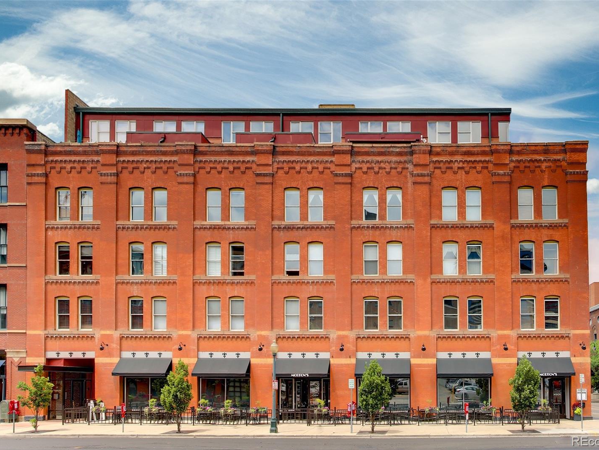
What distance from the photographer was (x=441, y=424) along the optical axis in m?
43.7

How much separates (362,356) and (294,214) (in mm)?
10202

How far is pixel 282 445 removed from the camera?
34.4m

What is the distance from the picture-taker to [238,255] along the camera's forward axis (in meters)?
48.8

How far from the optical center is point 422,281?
47.8 meters

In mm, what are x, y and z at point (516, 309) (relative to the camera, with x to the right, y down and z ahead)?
(13886, 5370, 47539)

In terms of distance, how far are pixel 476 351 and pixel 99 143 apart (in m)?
27.7

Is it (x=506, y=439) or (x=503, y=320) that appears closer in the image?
(x=506, y=439)

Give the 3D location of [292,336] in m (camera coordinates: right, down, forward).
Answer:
(-0.47, 7.14, 47.69)

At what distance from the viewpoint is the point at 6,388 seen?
156ft

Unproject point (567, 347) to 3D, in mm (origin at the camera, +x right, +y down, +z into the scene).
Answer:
(16967, 7727, 47089)

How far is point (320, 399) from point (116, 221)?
1751 centimetres

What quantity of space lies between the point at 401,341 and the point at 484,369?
5376mm

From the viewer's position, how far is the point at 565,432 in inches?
1542

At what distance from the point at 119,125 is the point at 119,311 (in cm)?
1475

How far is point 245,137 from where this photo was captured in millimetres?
50484

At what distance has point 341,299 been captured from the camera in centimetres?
4771

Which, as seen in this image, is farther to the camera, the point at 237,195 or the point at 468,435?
the point at 237,195

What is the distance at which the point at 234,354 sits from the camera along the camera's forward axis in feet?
157

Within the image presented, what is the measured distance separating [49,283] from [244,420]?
1562cm
